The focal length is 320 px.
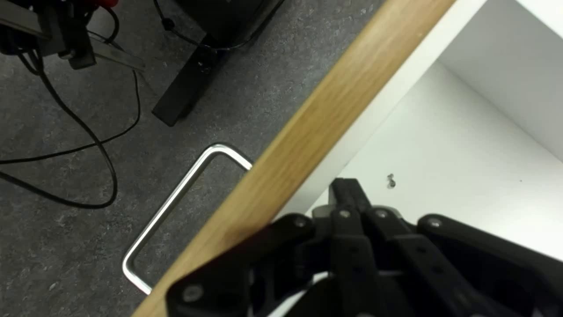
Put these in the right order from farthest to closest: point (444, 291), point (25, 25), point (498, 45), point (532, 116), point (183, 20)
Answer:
point (183, 20) > point (25, 25) > point (532, 116) > point (498, 45) > point (444, 291)

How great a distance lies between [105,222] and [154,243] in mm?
168

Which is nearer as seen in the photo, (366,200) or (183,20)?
(366,200)

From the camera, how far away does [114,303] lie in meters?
1.03

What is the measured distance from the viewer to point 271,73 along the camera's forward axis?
3.148ft

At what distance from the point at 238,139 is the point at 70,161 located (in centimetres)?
53.4

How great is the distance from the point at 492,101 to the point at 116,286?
3.729 ft

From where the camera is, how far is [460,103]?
0.23 metres

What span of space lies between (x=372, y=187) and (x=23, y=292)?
1298 millimetres

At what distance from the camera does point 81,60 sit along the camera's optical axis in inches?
11.79

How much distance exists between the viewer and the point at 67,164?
1011 millimetres

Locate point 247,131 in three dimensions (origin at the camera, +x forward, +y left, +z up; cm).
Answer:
(97.6, 10.7, 8.3)

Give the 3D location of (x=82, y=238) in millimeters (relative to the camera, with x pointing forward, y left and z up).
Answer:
(1024, 635, -251)

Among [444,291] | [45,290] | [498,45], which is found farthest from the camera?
[45,290]

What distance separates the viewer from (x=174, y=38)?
959 millimetres

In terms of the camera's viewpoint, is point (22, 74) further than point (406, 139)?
Yes

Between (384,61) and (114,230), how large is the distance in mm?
1086

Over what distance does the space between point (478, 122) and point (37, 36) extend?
1.136 ft

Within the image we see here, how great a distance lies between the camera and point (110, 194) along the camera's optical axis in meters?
1.01

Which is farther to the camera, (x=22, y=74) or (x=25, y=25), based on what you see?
(x=22, y=74)

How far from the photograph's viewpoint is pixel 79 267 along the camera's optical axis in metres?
1.03

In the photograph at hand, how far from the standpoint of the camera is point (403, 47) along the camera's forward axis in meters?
0.12

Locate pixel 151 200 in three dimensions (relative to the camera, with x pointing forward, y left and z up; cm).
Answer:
(100.0, 40.5, -12.7)
